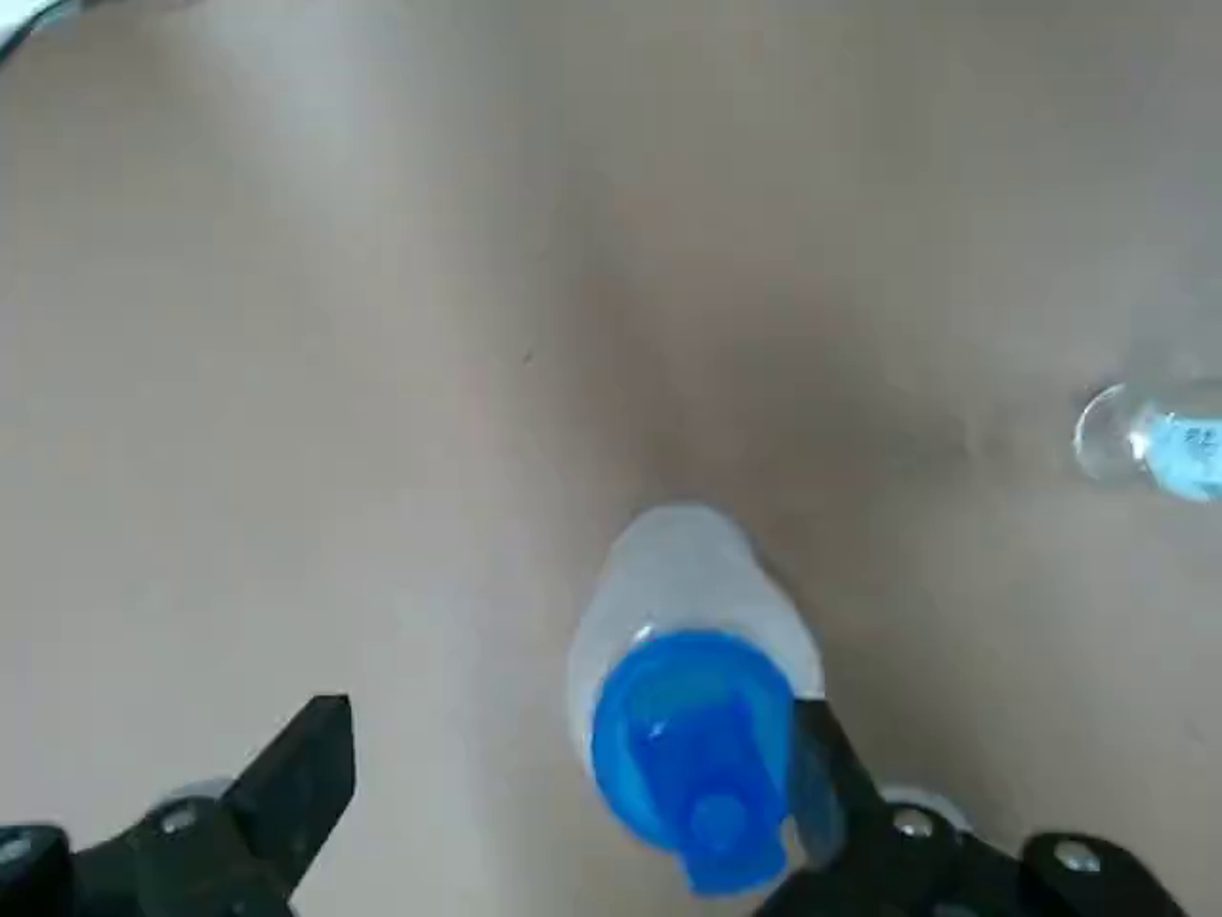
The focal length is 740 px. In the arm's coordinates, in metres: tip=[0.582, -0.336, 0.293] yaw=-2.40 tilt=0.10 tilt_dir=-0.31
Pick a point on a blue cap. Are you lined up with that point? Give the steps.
Blue cap: pixel (694, 715)
Spot straight below the gripper: (609, 608)
Gap right in the image ≈ 0.026 m
Gap up in the image ≈ -0.013 m
Image right, in the arm's axes = (cos(yaw), sin(yaw)) = (cos(-2.40), sin(-2.40)) = (-0.737, -0.675)
Image up, in the arm's axes = (-sin(yaw), cos(yaw)) = (0.675, -0.737)
Move = gap right × image right + gap up × image up = 0.026 × (-0.737, -0.675) + (-0.013) × (0.675, -0.737) = (-0.028, -0.008) m
Target = tip + move = (0.582, -0.336) + (-0.028, -0.008) = (0.554, -0.344) m
Length of the move = √((-0.028)² + (-0.008)²) = 0.029 m
Lined up (within 0.02 m)? 0.029 ≥ 0.02, so no
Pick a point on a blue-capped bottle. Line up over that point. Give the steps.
Blue-capped bottle: pixel (694, 654)
Spot straight below the gripper: (609, 608)
Gap right in the image ≈ 0.027 m
Gap up in the image ≈ 0.000 m
Image right, in the arm's axes = (cos(yaw), sin(yaw)) = (cos(-2.40), sin(-2.40)) = (-0.737, -0.675)
Image up, in the arm's axes = (-sin(yaw), cos(yaw)) = (0.675, -0.737)
Move = gap right × image right + gap up × image up = 0.027 × (-0.737, -0.675) + 0.000 × (0.675, -0.737) = (-0.020, -0.018) m
Target = tip + move = (0.582, -0.336) + (-0.020, -0.018) = (0.562, -0.354) m
Length of the move = √((-0.020)² + (-0.018)²) = 0.027 m
Already lined up (within 0.02 m)? 0.027 ≥ 0.02, so no
